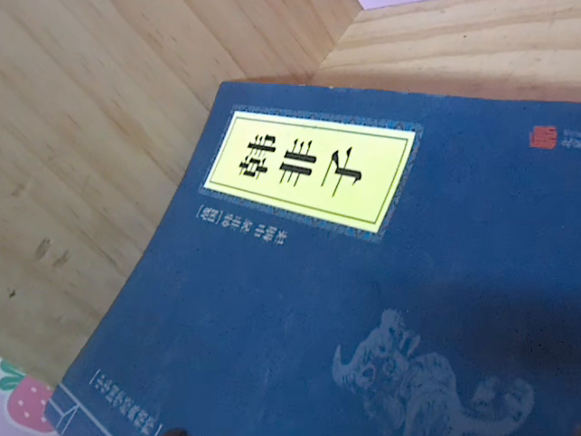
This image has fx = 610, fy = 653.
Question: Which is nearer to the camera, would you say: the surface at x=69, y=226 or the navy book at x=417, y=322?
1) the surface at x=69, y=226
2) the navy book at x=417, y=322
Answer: 2) the navy book at x=417, y=322

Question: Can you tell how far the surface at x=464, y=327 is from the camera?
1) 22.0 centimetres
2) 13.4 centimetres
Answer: 2) 13.4 centimetres

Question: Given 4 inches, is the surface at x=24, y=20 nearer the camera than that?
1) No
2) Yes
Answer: 1) No

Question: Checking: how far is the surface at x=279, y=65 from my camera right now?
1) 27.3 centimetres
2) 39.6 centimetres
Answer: 1) 27.3 centimetres

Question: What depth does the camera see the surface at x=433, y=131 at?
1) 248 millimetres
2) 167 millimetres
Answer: 2) 167 millimetres

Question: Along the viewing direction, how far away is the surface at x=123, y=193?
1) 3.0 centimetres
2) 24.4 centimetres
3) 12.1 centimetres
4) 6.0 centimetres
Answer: 2) 24.4 centimetres

